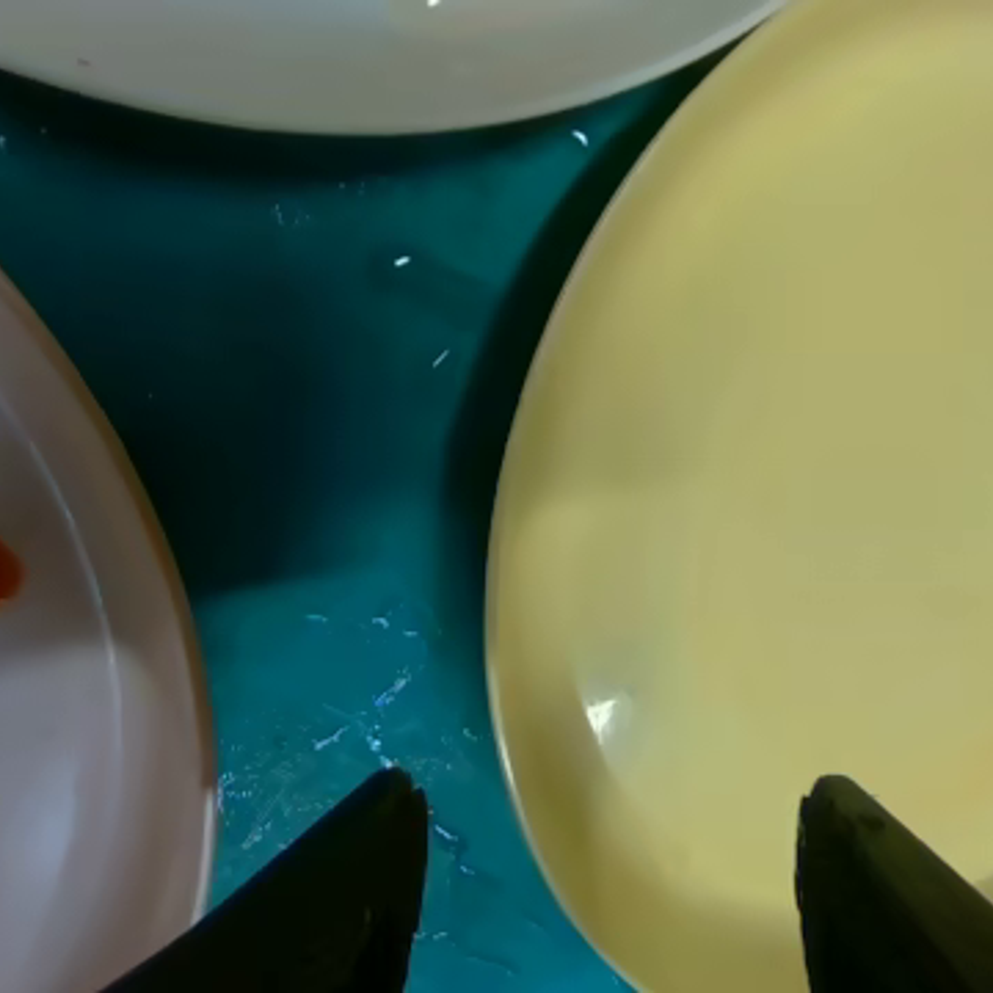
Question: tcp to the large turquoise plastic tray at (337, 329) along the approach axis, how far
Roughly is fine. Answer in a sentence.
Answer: The remaining forward travel before the fingers are even with the large turquoise plastic tray at (337, 329) is 4 cm.

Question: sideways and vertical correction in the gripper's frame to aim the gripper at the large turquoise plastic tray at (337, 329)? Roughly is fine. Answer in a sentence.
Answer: To line the gripper up with the large turquoise plastic tray at (337, 329) in its own frame, it should move 4 cm left and 4 cm up.

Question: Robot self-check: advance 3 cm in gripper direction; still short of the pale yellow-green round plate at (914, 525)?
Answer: yes

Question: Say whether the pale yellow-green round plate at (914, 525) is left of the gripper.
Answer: no

